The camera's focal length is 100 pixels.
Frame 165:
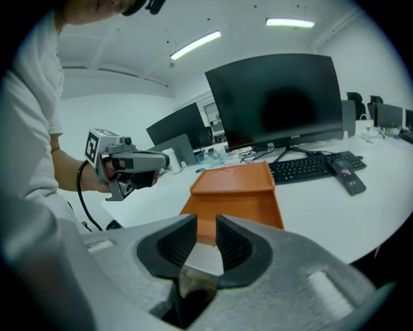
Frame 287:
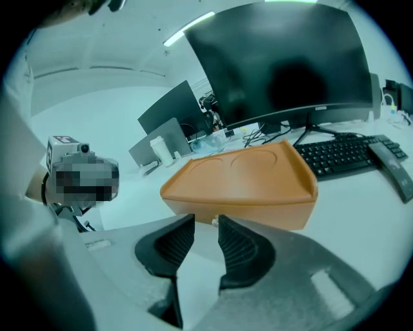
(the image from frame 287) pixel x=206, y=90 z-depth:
301.5 cm
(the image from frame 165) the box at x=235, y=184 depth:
28.1 cm
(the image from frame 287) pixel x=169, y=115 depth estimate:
70.6 cm
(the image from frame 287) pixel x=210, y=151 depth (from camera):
52.1 cm
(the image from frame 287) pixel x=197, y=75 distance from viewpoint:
250.2 cm
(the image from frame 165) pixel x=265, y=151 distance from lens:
55.3 cm
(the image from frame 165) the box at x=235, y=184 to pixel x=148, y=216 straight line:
40.6 cm
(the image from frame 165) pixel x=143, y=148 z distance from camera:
194.7 cm
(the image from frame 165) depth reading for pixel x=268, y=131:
37.1 cm
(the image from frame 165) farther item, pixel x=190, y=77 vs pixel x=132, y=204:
Pixel x=190, y=77
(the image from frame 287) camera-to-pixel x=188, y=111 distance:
66.0 cm
